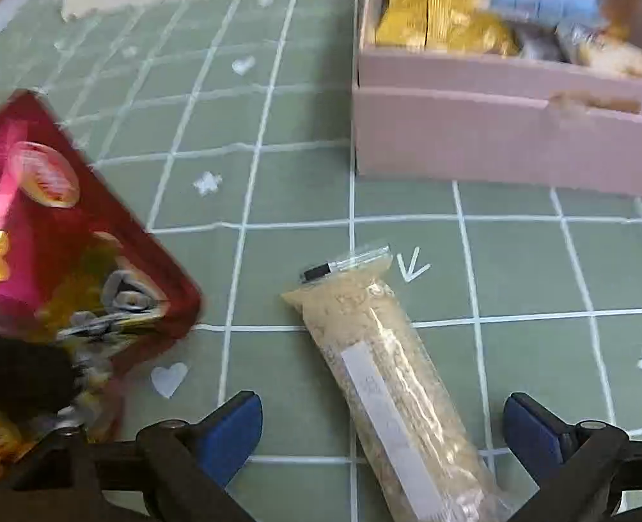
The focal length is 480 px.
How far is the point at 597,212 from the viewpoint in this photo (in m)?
0.192

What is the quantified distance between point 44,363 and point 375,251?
13.1cm

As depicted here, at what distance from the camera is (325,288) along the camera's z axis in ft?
0.558

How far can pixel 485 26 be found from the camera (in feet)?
0.804

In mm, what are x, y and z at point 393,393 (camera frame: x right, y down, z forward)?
(22, 41, 141)

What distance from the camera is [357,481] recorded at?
0.475 feet

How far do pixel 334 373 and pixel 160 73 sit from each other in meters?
0.240

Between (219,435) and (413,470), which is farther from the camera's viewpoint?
(413,470)

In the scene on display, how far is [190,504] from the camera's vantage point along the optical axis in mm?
63

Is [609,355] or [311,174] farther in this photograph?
[311,174]

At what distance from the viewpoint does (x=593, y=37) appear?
212mm

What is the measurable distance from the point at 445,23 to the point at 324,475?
0.797ft

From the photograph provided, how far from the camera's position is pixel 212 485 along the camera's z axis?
2.76 inches

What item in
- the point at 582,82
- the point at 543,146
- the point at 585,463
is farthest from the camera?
the point at 543,146

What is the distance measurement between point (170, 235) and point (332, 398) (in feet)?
0.351

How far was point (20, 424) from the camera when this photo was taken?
94 millimetres

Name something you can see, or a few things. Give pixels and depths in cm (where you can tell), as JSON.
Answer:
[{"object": "clear-wrapped beige snack bar", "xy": [394, 398]}, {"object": "open pink box", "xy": [554, 142], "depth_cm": 17.9}]

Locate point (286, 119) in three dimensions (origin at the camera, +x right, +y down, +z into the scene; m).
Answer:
(-0.020, -0.075, 0.245)
